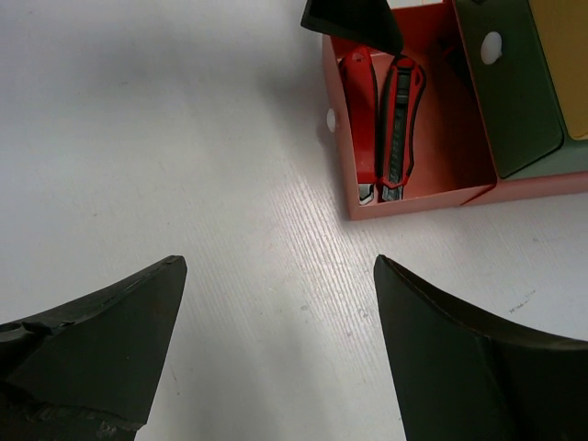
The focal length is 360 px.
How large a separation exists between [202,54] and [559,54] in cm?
32.1

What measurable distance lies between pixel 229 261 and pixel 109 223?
12.2cm

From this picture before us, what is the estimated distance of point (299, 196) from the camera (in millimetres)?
351

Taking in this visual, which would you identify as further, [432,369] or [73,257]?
[73,257]

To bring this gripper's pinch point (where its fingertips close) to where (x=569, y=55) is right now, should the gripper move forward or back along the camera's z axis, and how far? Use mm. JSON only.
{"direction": "forward", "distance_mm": 47}

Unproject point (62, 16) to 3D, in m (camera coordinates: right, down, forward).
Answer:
(-0.256, -0.232, 0.394)

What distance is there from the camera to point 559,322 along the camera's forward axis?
1.073ft

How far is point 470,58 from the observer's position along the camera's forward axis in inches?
11.39

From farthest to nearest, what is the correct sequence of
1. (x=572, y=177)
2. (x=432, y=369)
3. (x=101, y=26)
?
(x=101, y=26) > (x=572, y=177) > (x=432, y=369)

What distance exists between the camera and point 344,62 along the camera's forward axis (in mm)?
360

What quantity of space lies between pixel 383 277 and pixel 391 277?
0.011 metres

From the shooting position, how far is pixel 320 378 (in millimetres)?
315

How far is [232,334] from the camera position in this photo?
32.3 cm

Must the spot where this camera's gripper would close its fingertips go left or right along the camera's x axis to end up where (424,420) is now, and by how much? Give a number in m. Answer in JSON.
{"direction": "right", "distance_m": 0.041}

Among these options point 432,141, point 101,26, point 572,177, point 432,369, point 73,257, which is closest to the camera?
point 432,369

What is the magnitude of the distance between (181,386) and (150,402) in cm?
21.7

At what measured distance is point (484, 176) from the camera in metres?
0.350

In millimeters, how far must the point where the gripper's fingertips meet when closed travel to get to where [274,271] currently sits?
188

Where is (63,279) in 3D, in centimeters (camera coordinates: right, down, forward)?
(-21.4, 5.0, 33.1)

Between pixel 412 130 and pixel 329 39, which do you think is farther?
pixel 412 130

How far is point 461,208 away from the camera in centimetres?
35.0

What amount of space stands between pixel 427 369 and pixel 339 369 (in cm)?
24.2

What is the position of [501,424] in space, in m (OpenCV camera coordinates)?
(0.037, 0.036, 0.064)

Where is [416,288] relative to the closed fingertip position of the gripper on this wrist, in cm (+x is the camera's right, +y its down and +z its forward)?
(4.3, 0.2, -4.1)

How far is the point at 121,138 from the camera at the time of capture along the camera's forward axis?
0.363m

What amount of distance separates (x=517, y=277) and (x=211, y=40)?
39.4cm
